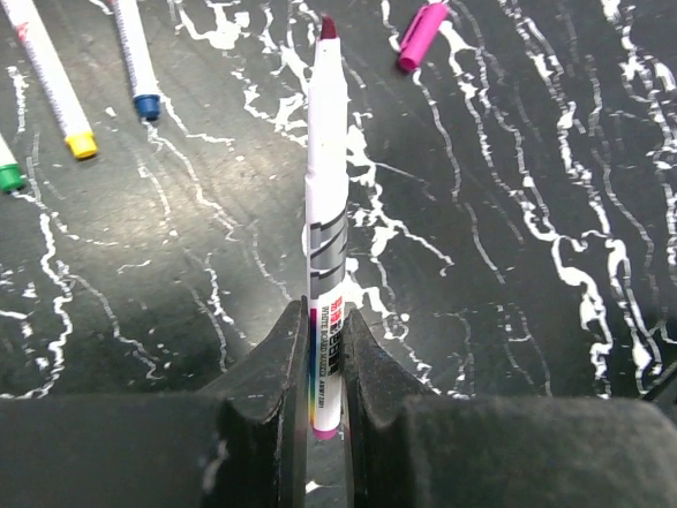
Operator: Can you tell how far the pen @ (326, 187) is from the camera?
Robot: 10.0 centimeters
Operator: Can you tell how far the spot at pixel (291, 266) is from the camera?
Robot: 22.4 centimeters
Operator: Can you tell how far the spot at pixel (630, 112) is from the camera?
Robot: 32.9 centimeters
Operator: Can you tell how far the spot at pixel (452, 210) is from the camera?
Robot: 26.4 centimeters
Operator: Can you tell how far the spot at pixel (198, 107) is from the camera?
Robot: 21.1 centimeters
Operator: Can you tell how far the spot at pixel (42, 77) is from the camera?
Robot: 18.1 centimeters
